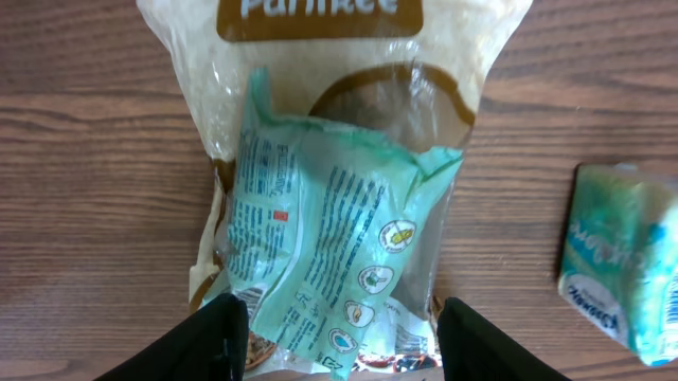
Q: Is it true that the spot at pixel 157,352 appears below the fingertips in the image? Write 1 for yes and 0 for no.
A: 1.
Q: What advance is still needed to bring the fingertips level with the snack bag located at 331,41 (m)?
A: 0.05 meters.
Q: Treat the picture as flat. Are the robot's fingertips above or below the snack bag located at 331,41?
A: Below.
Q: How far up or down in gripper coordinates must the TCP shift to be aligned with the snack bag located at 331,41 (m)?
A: 0.07 meters up.
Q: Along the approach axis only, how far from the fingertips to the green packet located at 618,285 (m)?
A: 0.05 meters.
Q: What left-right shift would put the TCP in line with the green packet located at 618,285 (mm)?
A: 123 millimeters right.
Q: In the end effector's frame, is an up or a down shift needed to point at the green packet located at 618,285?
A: Down.
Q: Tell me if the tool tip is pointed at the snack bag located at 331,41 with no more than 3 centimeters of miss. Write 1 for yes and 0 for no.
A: 0
